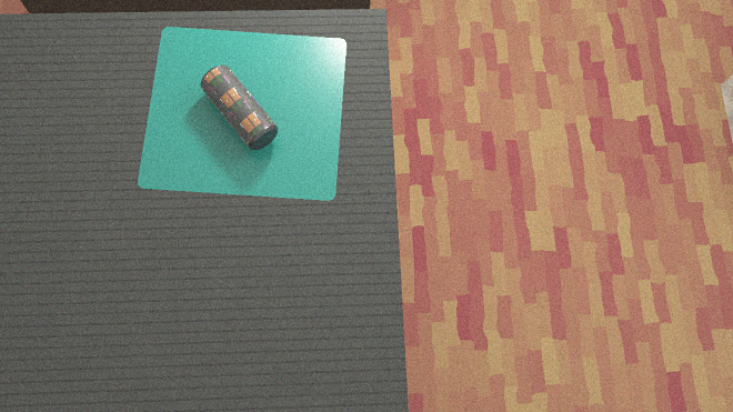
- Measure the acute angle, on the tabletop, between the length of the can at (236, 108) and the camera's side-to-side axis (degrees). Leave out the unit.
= 51
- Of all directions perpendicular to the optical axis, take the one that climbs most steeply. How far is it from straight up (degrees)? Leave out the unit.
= 72
